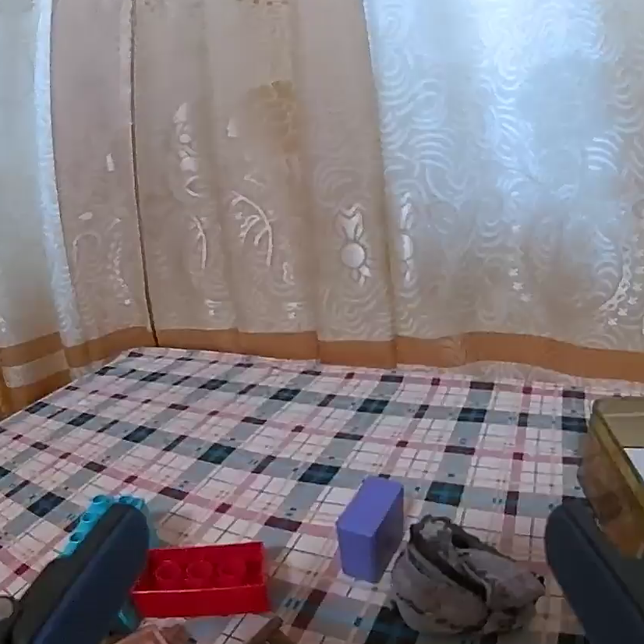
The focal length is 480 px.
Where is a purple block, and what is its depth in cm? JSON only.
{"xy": [369, 525], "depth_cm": 20.6}
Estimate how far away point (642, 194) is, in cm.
32.0
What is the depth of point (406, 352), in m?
0.463
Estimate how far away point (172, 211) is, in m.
0.490
